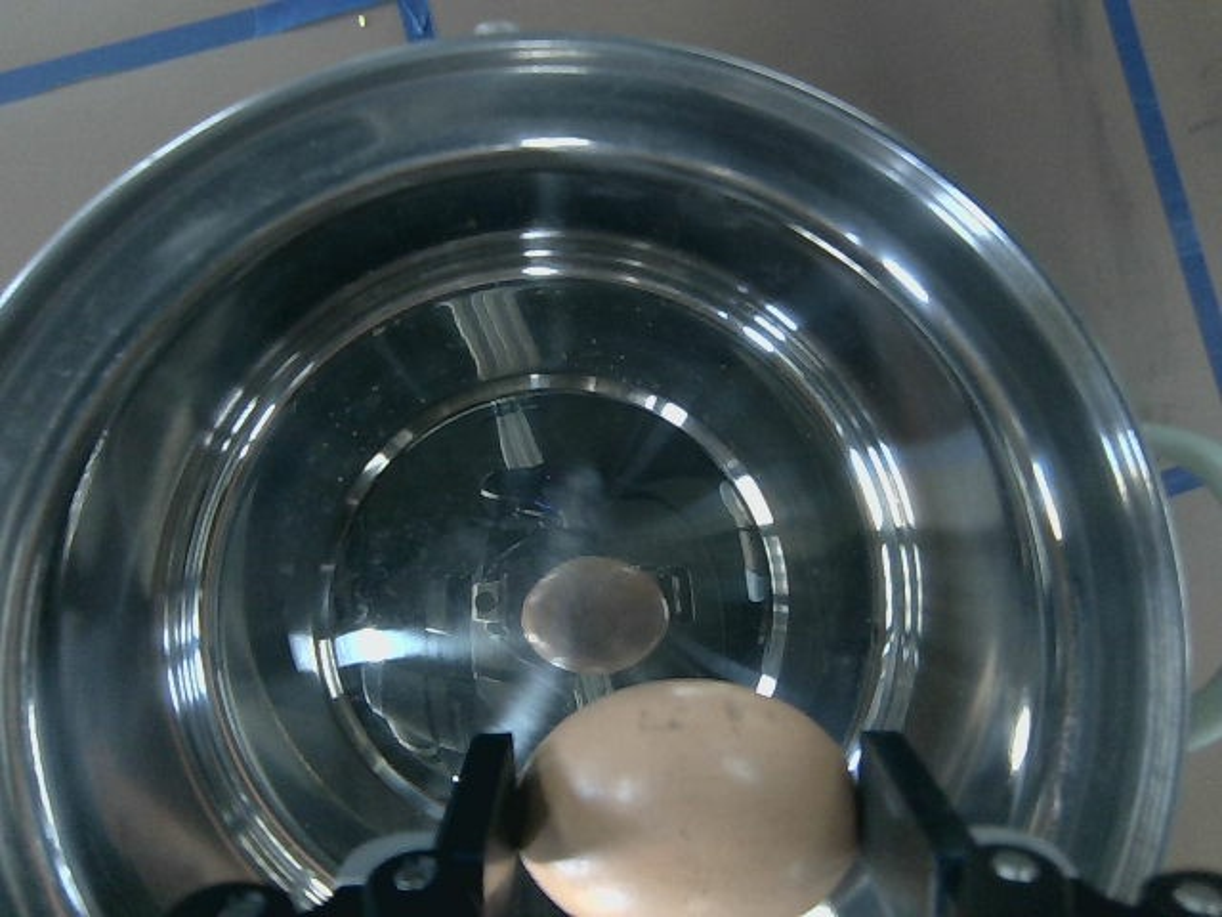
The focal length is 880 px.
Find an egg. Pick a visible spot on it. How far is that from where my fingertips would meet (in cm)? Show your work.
Where the fingertips would meet: pixel (684, 778), depth ≈ 16.0 cm
Egg: pixel (690, 797), depth ≈ 13.5 cm
Forward = object depth - fingertip depth = 13.5 - 16.0 = -2.5 cm
Right of the fingertips ≈ -0.1 cm
Down from the fingertips ≈ -0.6 cm
Distance = sqrt(forward^2 + right^2 + down^2) = sqrt((-2.5)^2 + (-0.1)^2 + (-0.6)^2) = 2.6 cm
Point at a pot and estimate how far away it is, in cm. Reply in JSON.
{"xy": [329, 421], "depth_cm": 24.1}
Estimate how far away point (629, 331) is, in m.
0.247
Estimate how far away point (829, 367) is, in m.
0.231
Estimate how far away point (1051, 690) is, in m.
0.189
